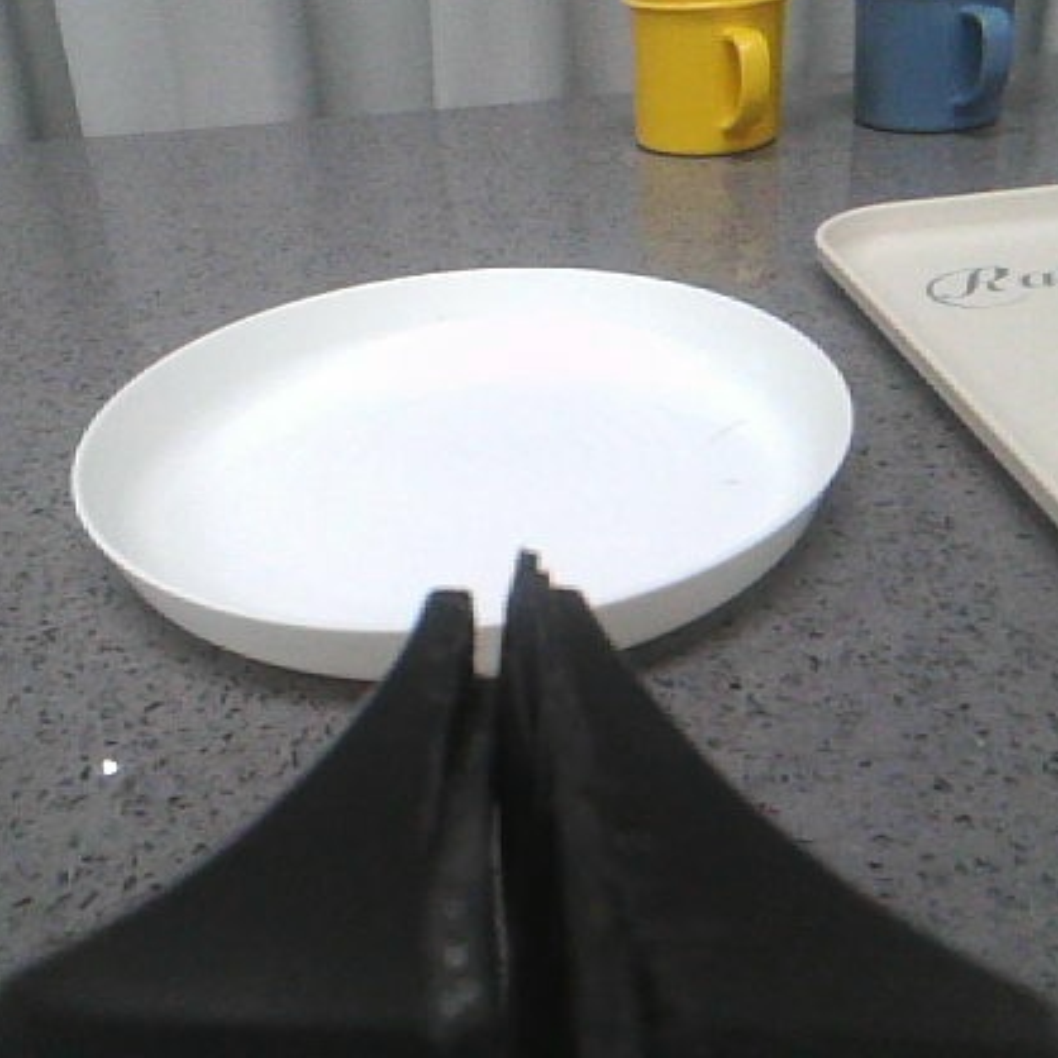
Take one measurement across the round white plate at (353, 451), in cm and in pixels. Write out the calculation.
Real span ≈ 16.8 cm
Opposite edges: (74, 498), (847, 447)
Span in the image = √((847 - 74)² + (498 - 447)²) = 775 px
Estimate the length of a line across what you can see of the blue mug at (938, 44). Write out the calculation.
Real span ≈ 7.2 cm
Opposite edges: (856, 44), (1013, 44)
Span in the image = 1013 - 856 = 157 px
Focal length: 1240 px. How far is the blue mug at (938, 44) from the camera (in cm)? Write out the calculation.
Depth = focal length · real span / span in the image = 1240 · 7.2 / 157 = 56.9 cm
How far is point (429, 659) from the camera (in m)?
0.10
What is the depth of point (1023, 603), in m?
0.25
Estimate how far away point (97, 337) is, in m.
0.42
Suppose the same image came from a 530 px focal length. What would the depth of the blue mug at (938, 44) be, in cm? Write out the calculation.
Depth = focal length · real span / span in the image = 530 · 7.2 / 157 = 24.3 cm
